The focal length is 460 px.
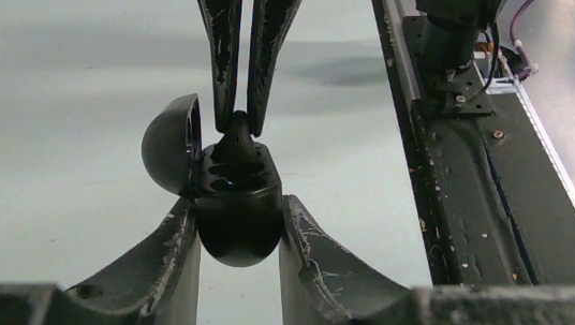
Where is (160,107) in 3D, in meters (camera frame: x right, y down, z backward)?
(-0.155, -0.067, -0.549)

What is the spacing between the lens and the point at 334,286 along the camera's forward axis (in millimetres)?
79

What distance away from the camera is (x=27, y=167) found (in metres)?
0.484

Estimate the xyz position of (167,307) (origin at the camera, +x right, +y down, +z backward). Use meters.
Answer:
(-0.020, 0.024, -0.077)

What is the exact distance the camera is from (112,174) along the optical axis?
1.575 feet

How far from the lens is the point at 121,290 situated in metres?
0.075

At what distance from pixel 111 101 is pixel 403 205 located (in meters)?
0.366

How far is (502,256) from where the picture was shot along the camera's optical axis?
0.414 m

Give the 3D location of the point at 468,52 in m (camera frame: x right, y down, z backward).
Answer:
(0.207, -0.128, -0.545)

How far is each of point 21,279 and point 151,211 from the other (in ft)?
0.422

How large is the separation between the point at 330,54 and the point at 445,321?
0.602m

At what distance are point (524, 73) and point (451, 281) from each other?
30.5 centimetres

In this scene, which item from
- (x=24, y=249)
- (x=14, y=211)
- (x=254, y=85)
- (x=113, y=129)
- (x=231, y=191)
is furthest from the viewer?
(x=113, y=129)

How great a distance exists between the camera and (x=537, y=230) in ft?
1.406

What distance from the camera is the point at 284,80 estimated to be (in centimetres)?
58.0

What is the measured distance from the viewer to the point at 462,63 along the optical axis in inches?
21.79

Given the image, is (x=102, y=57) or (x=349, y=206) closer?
(x=349, y=206)

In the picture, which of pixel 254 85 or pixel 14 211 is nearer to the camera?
pixel 254 85

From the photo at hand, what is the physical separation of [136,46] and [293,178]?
0.325 meters

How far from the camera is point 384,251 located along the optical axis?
1.383ft

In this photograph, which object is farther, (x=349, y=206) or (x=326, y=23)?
(x=326, y=23)

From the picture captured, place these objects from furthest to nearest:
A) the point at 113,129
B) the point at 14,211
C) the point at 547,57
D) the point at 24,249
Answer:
1. the point at 547,57
2. the point at 113,129
3. the point at 14,211
4. the point at 24,249

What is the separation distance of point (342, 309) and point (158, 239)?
0.054 metres
